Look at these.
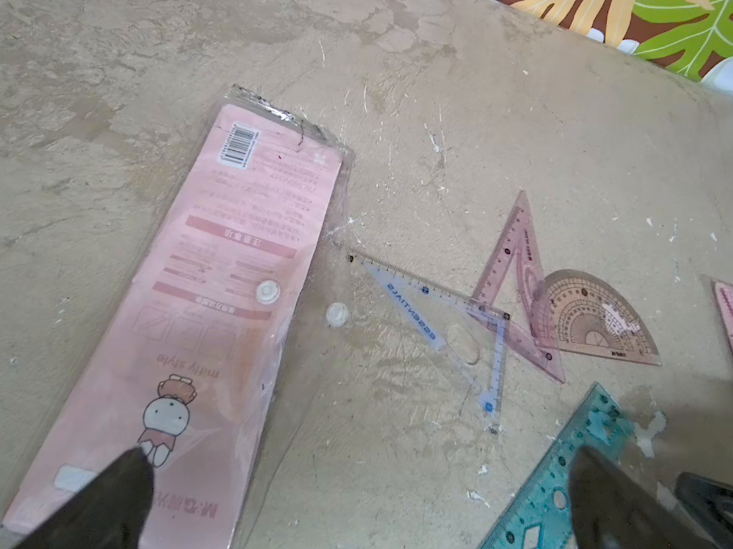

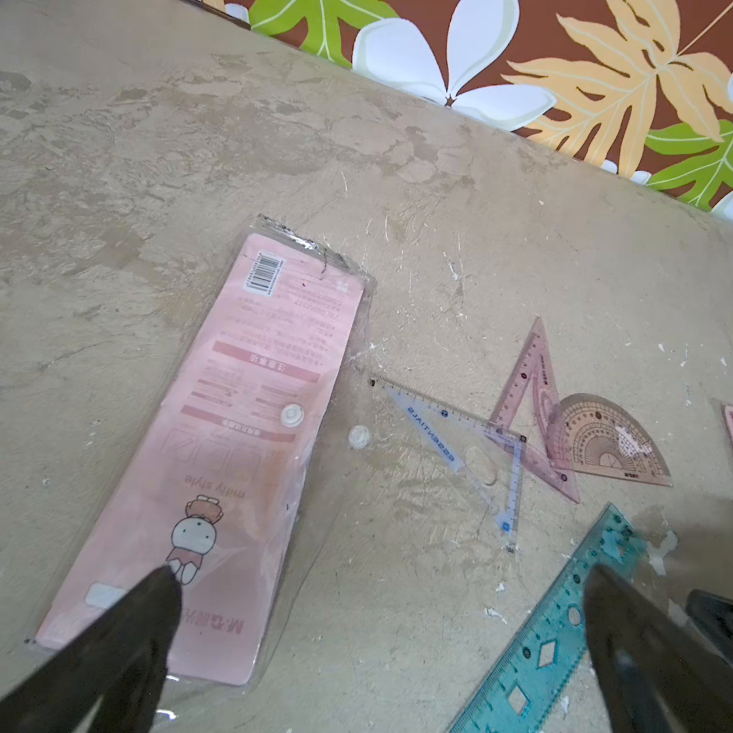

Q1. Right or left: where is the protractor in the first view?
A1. right

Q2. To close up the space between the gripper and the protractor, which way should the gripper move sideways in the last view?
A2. right

